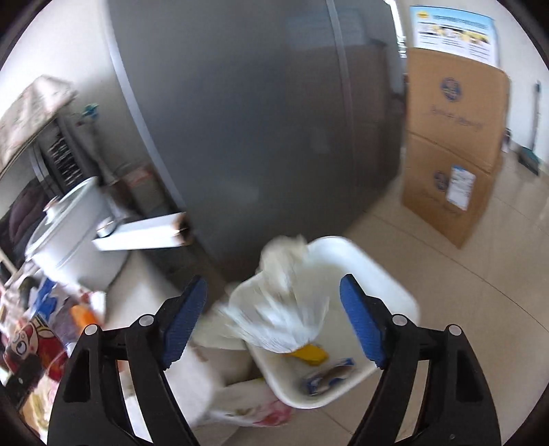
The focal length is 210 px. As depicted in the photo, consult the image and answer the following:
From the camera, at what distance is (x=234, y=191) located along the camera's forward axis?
1.078 feet

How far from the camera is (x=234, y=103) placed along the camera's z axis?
25.9 cm

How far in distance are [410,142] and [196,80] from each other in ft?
2.179

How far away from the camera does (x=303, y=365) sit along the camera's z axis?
13.92 inches

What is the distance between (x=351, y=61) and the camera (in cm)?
35.6

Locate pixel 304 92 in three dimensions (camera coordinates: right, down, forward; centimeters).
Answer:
(5.4, -23.6, 32.4)

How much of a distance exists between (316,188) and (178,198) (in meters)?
0.299

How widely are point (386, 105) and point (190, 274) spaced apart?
34.95 inches

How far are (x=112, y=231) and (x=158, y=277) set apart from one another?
0.134m

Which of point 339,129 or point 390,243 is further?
point 390,243

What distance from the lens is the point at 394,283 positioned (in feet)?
0.878

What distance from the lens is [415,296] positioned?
47.4 centimetres

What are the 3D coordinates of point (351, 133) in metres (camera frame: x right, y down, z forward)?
(0.189, -0.224, 0.464)

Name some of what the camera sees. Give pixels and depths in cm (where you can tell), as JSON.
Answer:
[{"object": "blue wrapper", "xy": [326, 375], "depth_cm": 27.5}, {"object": "white bin", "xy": [373, 270], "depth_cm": 29.9}, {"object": "yellow scrap", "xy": [310, 353], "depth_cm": 36.1}, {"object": "grey fridge", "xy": [260, 113], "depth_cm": 29.3}, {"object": "crumpled paper ball", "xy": [280, 308]}]

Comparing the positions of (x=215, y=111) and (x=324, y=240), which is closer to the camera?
(x=215, y=111)

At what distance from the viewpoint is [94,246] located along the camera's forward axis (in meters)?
0.275

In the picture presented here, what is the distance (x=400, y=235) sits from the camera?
2.086 ft

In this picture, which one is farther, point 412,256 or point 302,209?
point 412,256
